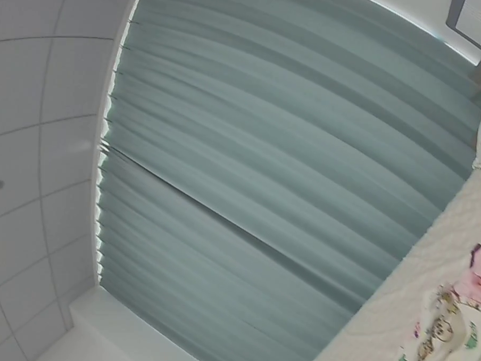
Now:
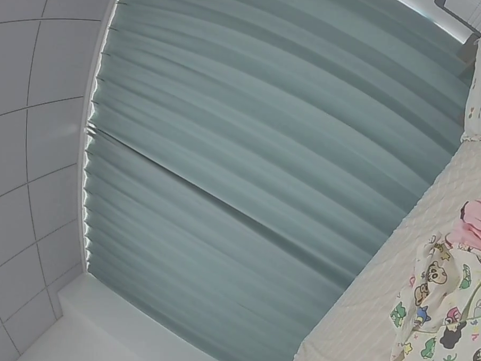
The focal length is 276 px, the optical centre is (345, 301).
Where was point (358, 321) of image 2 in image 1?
[364, 355]
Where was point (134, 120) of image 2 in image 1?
[147, 139]
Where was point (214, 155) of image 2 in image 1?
[225, 176]
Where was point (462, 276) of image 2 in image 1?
[469, 334]
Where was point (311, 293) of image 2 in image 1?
[319, 315]
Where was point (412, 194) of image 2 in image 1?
[423, 218]
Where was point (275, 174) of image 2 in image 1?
[285, 197]
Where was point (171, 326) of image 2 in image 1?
[180, 342]
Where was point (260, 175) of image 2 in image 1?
[270, 198]
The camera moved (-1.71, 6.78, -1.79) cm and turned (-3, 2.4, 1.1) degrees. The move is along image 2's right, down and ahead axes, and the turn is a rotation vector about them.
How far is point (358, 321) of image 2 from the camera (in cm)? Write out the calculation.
Match in image 1: (364, 355)
Lens distortion: small
With the camera's turn undone = (364, 355) rotated by (3, -2.4, -1.1) degrees = (353, 340)
Parallax in y = 340 - 321 = 19 px
Pixels from centre = 340 - 301 = 39 px
Depth = (focal length × move down - pixels from centre × move ahead) / parallax = (276 × 6.78 - 39 × (-1.79)) / 19 = (1871.28 - (-69.81)) / 19 = 1941.09 / 19 = 102.2 cm
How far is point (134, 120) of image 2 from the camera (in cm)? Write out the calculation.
Match in image 1: (147, 139)
Lens distortion: too large to triangulate
Depth ≈ 147.4 cm
